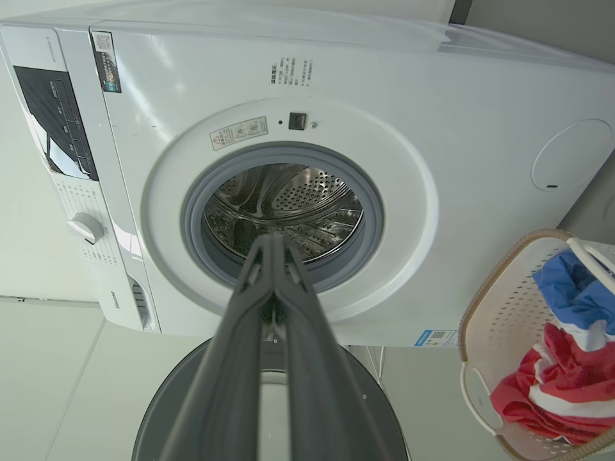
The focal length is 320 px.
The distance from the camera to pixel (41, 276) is 145.1 centimeters.
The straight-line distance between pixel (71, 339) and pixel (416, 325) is 150.7 centimeters.
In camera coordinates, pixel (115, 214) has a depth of 47.4 centimeters.
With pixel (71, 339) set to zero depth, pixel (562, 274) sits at -89.3 centimeters.
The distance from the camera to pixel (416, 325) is 71.9 centimeters.
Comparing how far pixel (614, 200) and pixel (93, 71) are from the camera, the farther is pixel (614, 200).
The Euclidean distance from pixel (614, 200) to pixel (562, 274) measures 16.3 centimeters.
